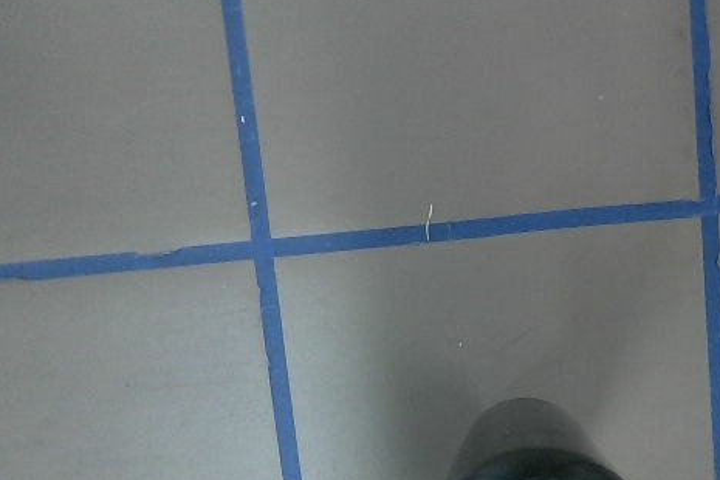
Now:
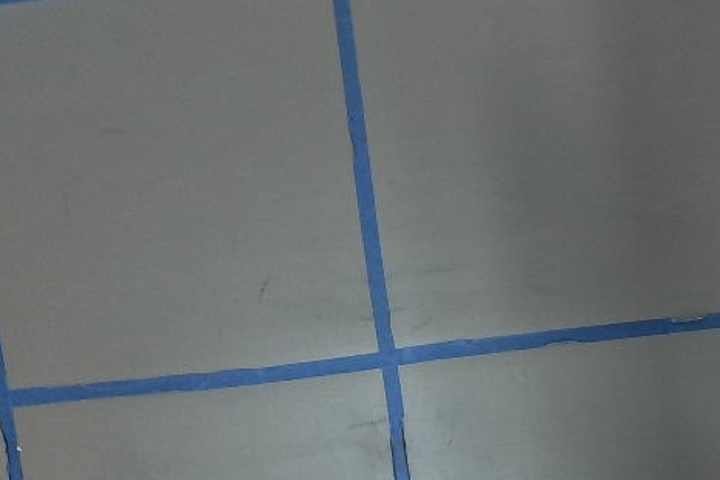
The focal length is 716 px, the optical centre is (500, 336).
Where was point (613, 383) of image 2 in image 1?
[71, 327]
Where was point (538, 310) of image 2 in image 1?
out of view
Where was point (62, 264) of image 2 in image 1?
out of view
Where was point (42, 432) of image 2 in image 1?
out of view
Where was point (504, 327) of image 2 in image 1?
out of view
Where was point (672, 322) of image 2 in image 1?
[138, 257]
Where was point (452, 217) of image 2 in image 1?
out of view
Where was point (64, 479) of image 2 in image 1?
out of view
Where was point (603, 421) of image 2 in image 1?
[61, 373]
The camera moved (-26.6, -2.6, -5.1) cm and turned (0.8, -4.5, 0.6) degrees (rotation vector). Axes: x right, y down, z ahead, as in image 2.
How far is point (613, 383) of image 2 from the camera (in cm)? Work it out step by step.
In image 1: (71, 327)
Lens distortion: small
Without the rotation = (71, 327) rotated by (-0.8, 4.5, -0.6) degrees = (144, 341)
Disparity in x = 144 − 613 = -469 px
Pixels from centre = 144 − 500 = -356 px
Depth = (focal length × move right − pixels from centre × move ahead) ÷ disparity = (716 × (-26.6) − (-356) × (-5.1)) ÷ (-469) = (-19045.6 − 1815.6) ÷ (-469) = -20861.2 ÷ (-469) = 44.5 cm
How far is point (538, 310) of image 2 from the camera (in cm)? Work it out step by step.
In image 1: out of view, so can't triangulate
Estimated depth ≈ 43.9 cm
